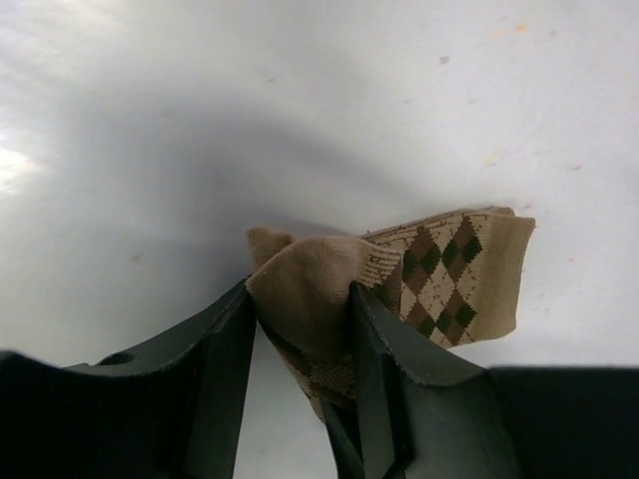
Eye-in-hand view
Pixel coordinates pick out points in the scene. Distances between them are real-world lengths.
Straight-line distance, pixel (x=530, y=452) to pixel (x=438, y=150): 0.17 metres.
Measured in 3D, the distance from pixel (x=218, y=361) to pixel (x=85, y=165) is 0.08 metres.
In the real scene, pixel (x=122, y=185) and pixel (x=585, y=235) are separated by 0.28 metres, point to point.
From the viewpoint of this photo, pixel (x=530, y=452) is 0.03 metres away.
